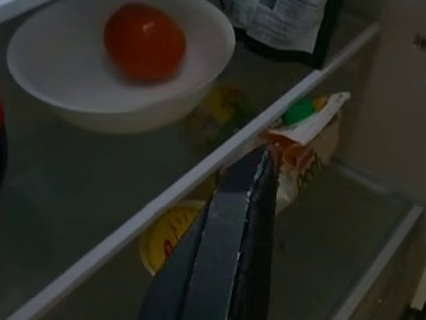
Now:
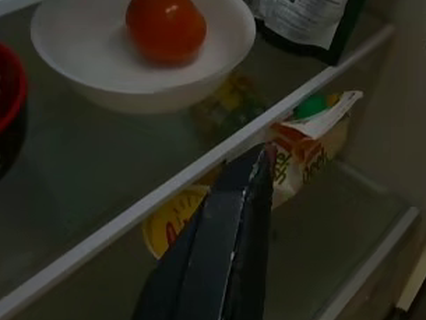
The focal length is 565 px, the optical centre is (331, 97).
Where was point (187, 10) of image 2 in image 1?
[165, 25]
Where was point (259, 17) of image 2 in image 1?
[239, 26]
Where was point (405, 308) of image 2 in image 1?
[419, 307]
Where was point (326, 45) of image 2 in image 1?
[309, 49]
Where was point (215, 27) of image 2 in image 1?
[195, 40]
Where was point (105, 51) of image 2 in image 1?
[85, 73]
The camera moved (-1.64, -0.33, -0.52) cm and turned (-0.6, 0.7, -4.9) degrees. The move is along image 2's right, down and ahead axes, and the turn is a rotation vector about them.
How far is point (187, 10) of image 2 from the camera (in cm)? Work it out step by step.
Same point in image 1: (165, 25)
Lens distortion: small
Without the rotation = (165, 25) rotated by (0.6, -0.7, 4.9) degrees = (164, 4)
Disparity in x = 164 − 187 = -23 px
Pixels from centre = 164 − 331 = -167 px
Depth = (focal length × move right − pixels from centre × move ahead) / disparity = (565 × (-1.64) − (-167) × (-0.52)) / (-23) = (-926.6 − 86.84) / (-23) = -1013.44 / (-23) = 44.1 cm
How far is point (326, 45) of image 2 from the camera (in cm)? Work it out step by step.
Same point in image 1: (309, 49)
Lens distortion: small
Without the rotation = (309, 49) rotated by (0.6, -0.7, 4.9) degrees = (307, 41)
Disparity in x = 307 − 326 = -19 px
Pixels from centre = 307 − 331 = -24 px
Depth = (focal length × move right − pixels from centre × move ahead) / disparity = (565 × (-1.64) − (-24) × (-0.52)) / (-19) = (-926.6 − 12.48) / (-19) = -939.08 / (-19) = 49.4 cm
